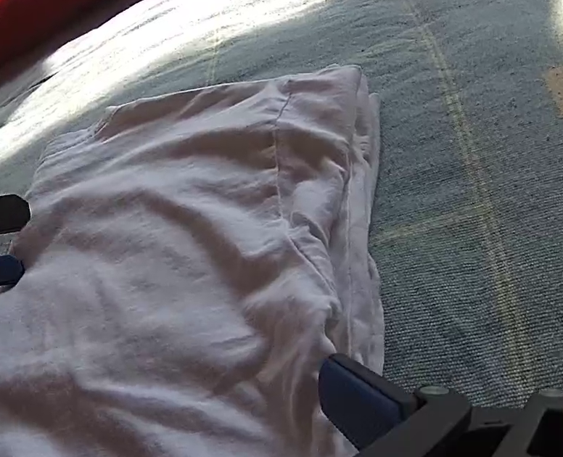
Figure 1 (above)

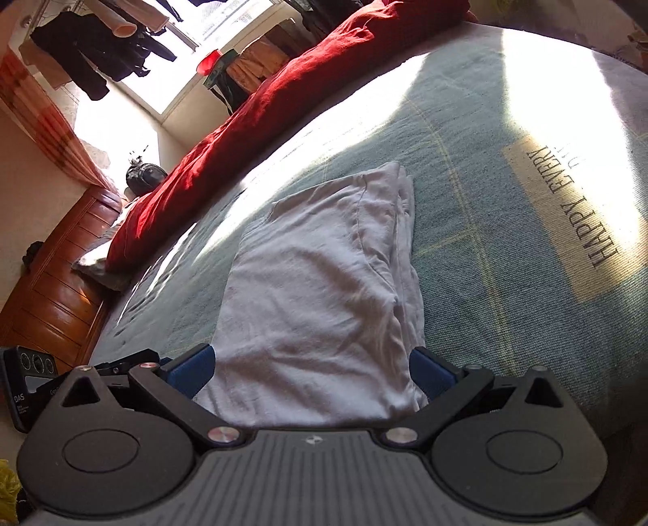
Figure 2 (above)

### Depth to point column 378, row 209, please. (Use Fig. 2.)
248 millimetres.

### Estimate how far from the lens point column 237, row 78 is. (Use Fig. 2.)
1603 millimetres.

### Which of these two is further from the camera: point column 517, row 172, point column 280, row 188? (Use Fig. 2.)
Point column 280, row 188.

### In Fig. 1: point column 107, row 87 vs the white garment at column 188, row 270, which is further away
Point column 107, row 87.

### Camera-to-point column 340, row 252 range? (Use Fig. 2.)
251 millimetres.

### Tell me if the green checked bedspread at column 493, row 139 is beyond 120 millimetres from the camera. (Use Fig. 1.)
Yes.

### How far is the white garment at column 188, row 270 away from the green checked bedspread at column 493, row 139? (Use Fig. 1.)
158 millimetres.

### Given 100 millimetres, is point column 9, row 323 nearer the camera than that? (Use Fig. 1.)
No.

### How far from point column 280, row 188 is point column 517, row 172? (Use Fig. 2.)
379 millimetres.

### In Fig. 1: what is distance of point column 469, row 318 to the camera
195 millimetres.

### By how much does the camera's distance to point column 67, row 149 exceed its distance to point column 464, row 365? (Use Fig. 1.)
183 millimetres.

